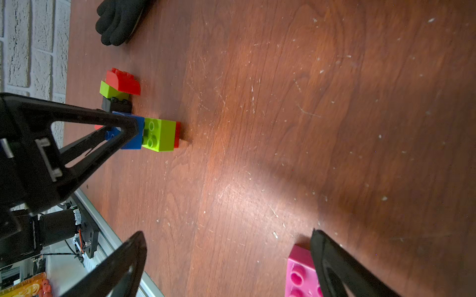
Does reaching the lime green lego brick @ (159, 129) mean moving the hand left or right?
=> Easy: left.
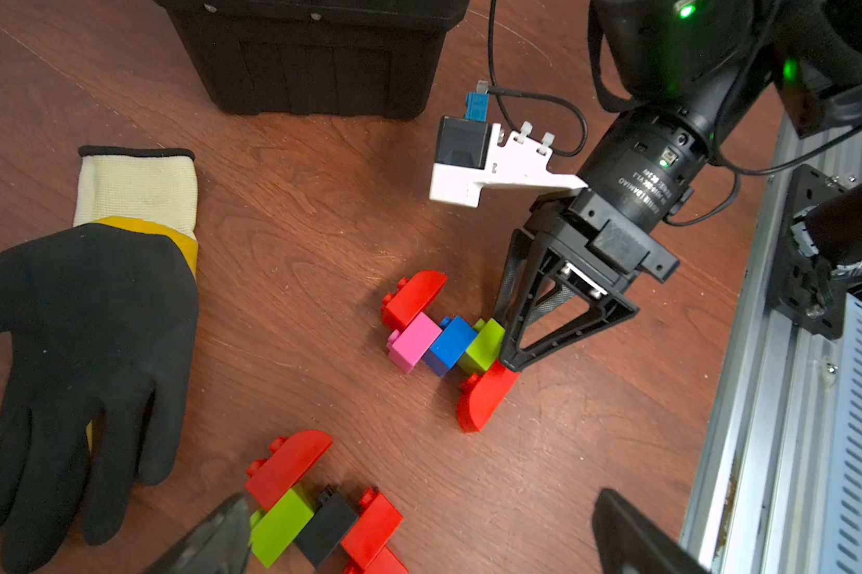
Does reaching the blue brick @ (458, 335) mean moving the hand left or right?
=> Easy: right.
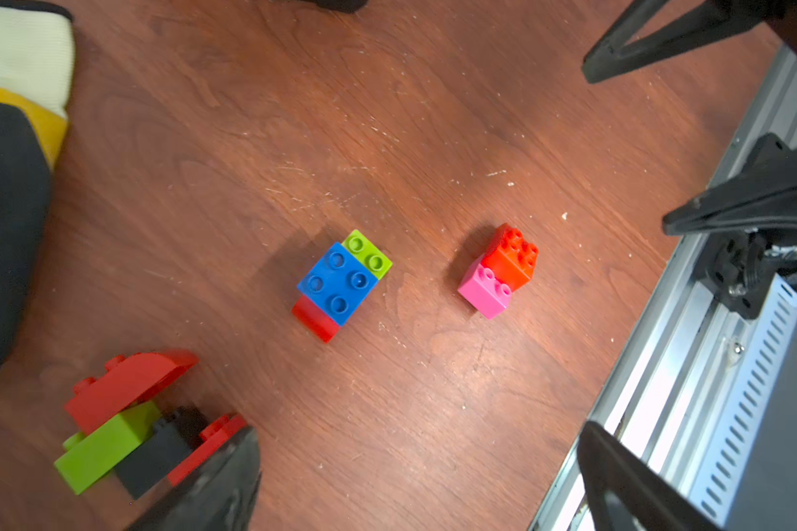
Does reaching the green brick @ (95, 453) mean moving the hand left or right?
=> Easy: left.
